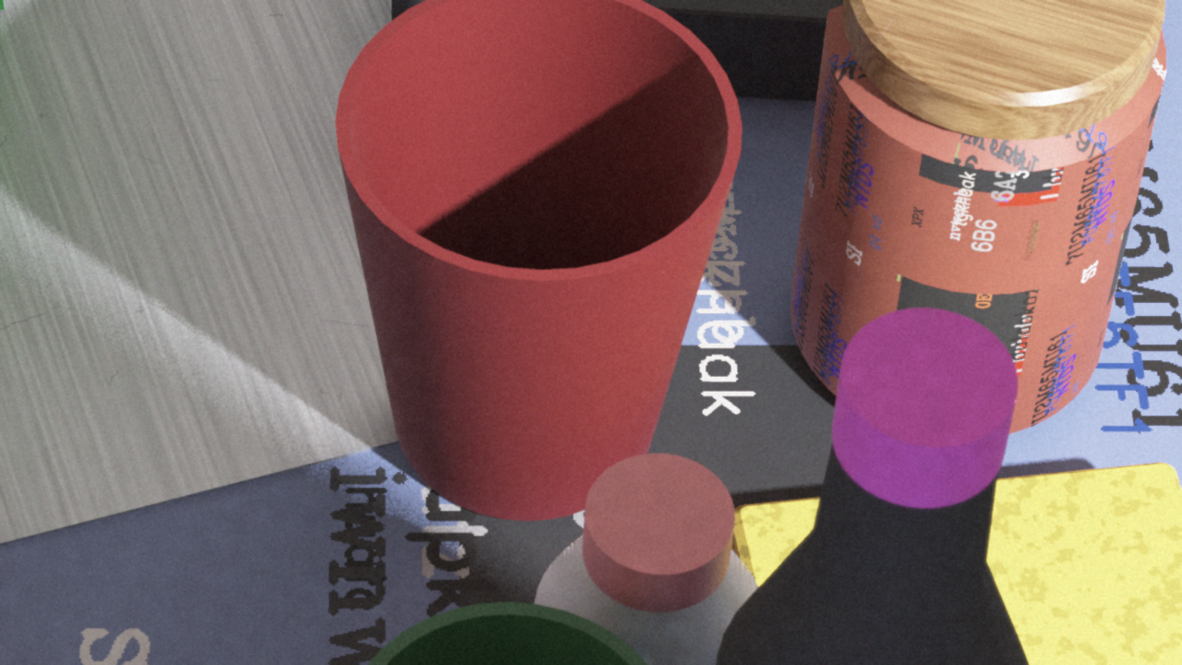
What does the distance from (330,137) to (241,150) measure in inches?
0.89

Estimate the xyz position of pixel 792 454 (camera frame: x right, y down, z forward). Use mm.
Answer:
(48, 29, 946)

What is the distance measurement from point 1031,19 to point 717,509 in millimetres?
149

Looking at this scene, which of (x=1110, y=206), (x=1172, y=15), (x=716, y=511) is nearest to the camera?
(x=716, y=511)

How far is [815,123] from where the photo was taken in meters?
0.91

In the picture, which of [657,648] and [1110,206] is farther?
[1110,206]

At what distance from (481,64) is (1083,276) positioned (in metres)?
0.15

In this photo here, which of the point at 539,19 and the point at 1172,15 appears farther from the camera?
the point at 1172,15

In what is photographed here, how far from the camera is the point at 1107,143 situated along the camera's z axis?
873 millimetres

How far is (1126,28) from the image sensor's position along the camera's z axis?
2.850 ft

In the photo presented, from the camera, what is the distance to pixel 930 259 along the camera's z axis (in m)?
0.90

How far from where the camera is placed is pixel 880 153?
87.9cm

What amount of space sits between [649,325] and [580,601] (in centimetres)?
9.2

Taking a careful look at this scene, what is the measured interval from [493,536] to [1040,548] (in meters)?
0.13

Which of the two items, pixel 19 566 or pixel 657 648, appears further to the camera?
pixel 19 566

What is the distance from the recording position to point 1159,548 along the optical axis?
2.946 feet

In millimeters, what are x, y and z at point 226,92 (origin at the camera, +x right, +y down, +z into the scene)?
(-93, -61, 1009)

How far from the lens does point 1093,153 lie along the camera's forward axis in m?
0.87

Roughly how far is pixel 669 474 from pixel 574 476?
0.398 feet

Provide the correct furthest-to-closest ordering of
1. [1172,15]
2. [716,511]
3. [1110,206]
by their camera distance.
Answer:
[1172,15]
[1110,206]
[716,511]

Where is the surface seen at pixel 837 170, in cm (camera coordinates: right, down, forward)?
(5.6, -3.7, 89.9)

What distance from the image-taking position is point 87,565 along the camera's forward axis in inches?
36.08

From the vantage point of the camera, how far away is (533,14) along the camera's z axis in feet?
2.95
